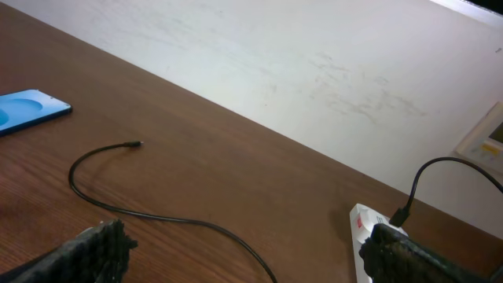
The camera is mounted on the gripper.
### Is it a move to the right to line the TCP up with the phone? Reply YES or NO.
NO

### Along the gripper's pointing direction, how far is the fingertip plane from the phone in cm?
27.7 centimetres

